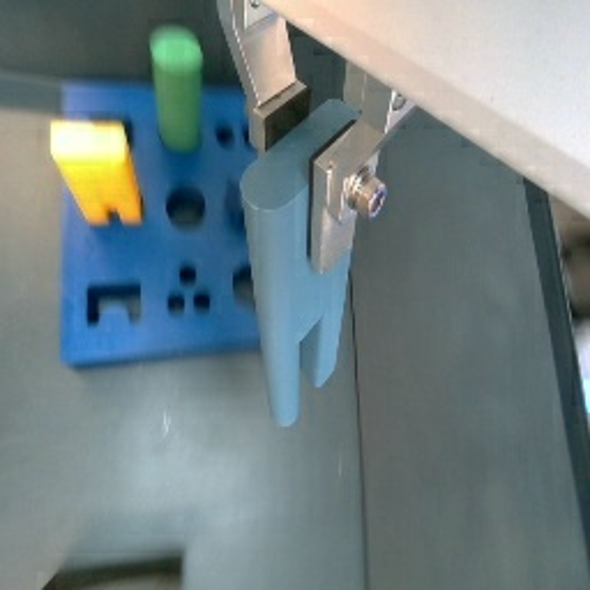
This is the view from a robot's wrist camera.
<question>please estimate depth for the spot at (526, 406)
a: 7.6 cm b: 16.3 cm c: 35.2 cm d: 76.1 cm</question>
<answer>c</answer>
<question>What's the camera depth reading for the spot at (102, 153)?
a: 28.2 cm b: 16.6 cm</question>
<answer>a</answer>
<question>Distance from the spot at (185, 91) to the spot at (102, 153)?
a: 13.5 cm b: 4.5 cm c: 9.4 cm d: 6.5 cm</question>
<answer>c</answer>
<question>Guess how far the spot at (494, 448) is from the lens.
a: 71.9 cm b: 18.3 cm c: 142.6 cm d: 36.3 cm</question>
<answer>d</answer>
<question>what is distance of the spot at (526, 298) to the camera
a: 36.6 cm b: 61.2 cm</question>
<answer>a</answer>
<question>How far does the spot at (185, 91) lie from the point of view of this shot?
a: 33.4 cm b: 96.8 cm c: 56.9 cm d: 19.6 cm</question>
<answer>a</answer>
